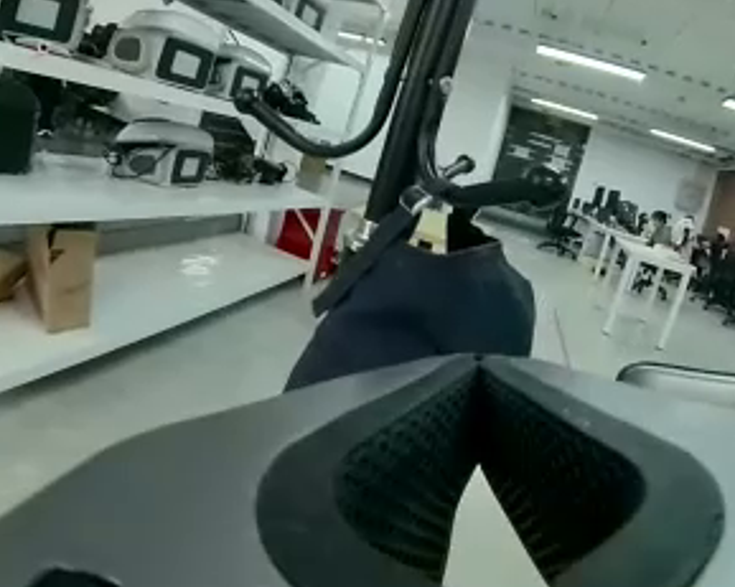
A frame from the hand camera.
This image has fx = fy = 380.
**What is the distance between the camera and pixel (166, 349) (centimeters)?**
164.7 centimeters

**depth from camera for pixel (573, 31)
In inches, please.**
119.1 inches

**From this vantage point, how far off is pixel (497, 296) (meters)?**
0.194 meters

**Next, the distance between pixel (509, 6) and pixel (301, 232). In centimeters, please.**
317.4 centimeters

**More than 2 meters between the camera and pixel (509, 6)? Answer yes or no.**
yes

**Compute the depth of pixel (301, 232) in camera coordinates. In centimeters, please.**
256.0 centimeters

